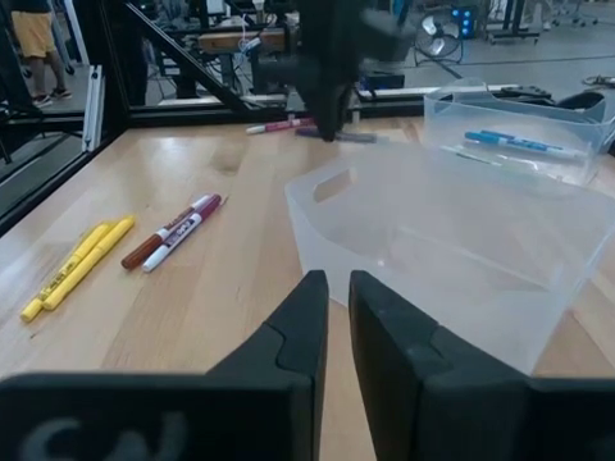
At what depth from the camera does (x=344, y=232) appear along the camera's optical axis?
0.387m

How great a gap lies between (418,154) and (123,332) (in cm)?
28.0

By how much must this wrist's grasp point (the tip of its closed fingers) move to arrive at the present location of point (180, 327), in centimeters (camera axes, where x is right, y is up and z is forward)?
(-10.3, -5.5, 19.5)

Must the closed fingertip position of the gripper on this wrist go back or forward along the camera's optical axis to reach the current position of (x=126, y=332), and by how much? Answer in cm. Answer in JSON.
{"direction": "forward", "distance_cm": 19.2}

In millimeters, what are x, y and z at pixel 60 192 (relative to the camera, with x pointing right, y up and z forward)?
(-317, 49, 515)

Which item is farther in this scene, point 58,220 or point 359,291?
point 58,220

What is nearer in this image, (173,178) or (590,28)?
(173,178)

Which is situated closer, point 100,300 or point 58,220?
point 100,300

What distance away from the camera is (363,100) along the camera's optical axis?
732mm

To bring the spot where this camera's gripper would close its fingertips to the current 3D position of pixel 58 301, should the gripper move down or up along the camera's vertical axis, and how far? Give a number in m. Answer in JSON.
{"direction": "down", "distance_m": 0.041}

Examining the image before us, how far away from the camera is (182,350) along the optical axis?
0.285 meters

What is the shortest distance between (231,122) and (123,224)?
14.43 inches

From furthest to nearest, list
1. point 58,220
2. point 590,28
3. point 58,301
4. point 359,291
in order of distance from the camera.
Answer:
point 590,28, point 58,220, point 58,301, point 359,291

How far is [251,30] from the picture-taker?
2.069 meters

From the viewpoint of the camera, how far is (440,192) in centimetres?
36.8

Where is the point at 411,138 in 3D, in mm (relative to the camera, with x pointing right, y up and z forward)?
(157, 139, 622)

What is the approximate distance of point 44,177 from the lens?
0.553m

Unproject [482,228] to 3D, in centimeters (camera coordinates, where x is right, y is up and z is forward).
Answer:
(15.0, 0.2, 35.6)

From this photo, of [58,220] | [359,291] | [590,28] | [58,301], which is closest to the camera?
[359,291]

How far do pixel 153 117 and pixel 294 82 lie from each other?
0.459 metres

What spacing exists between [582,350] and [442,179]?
163mm

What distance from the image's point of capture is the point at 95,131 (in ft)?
2.174

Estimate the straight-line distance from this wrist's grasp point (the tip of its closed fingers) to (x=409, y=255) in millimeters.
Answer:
273

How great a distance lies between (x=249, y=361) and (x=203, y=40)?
2.232m

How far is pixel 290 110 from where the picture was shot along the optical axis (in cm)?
70.6

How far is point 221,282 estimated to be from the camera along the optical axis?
34.8cm

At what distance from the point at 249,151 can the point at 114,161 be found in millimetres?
199
